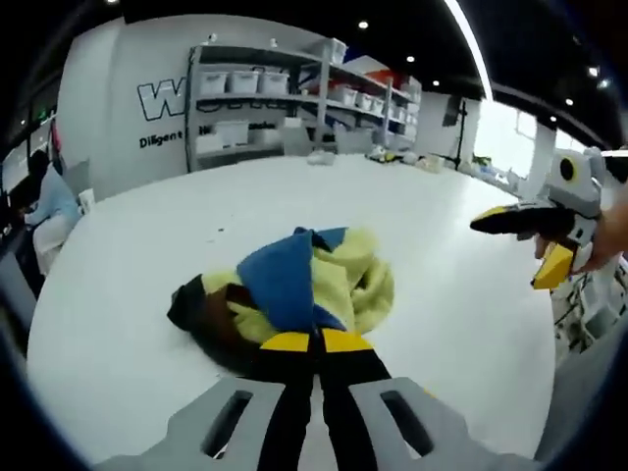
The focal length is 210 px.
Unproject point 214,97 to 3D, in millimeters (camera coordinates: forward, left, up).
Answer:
(1385, 921, 1224)

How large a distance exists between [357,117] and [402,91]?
5.600ft

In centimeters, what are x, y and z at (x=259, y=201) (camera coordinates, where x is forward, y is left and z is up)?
(48.3, 14.0, 8.1)

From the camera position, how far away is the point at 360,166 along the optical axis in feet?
3.239

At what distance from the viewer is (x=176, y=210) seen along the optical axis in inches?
16.48

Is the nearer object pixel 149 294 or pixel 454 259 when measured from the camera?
pixel 149 294

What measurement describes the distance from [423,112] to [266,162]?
5572 millimetres

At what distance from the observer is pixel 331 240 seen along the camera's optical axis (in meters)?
0.220

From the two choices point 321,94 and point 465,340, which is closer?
point 465,340

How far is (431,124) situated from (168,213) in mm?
5907

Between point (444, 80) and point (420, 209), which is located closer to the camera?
point (420, 209)

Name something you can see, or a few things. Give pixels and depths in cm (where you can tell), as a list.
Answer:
- white table (441, 254): 33.4 cm
- crumpled garment (294, 289)

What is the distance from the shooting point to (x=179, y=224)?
0.365 m

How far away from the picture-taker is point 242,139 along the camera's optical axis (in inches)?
79.50

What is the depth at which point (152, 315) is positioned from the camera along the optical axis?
175mm

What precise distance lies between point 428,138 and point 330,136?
11.096 ft

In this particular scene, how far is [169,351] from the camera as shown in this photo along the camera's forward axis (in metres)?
0.145

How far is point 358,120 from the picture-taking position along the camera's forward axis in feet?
11.248
